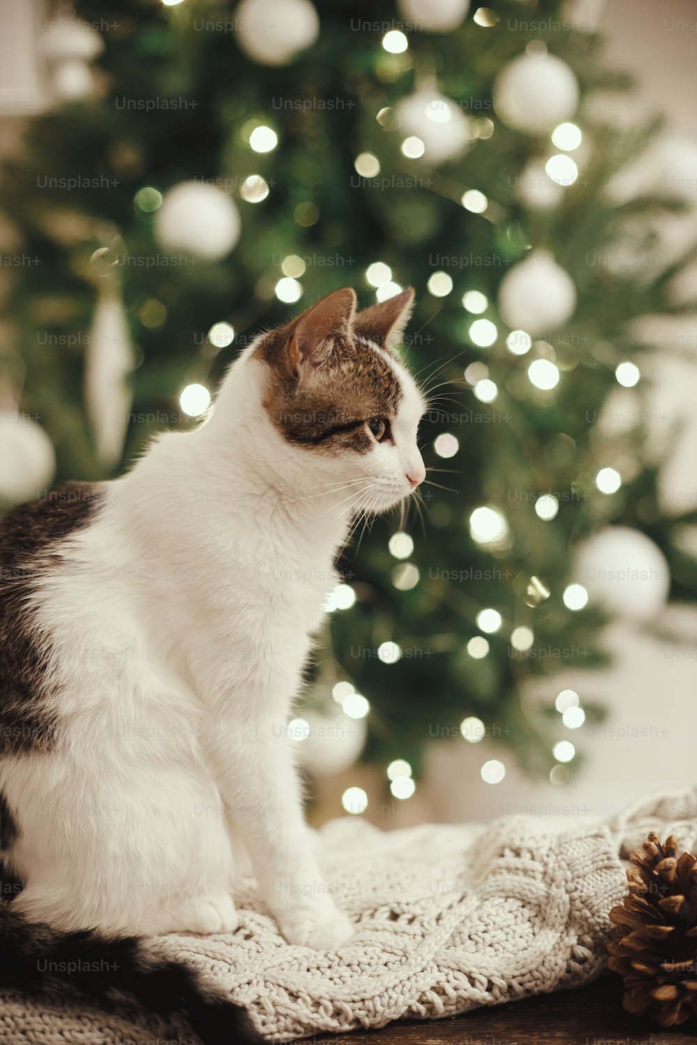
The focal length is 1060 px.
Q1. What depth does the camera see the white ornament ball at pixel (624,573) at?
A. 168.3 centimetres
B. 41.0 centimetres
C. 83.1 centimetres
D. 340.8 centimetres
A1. C

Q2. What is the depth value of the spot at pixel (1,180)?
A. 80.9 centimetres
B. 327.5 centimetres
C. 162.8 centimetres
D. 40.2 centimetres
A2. A

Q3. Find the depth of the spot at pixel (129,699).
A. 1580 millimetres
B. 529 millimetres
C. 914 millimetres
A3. B

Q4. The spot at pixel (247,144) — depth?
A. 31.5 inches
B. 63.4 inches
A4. A

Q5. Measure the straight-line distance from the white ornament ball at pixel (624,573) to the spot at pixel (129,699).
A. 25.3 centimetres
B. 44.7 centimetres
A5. B

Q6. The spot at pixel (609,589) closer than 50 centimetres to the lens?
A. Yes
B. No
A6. B

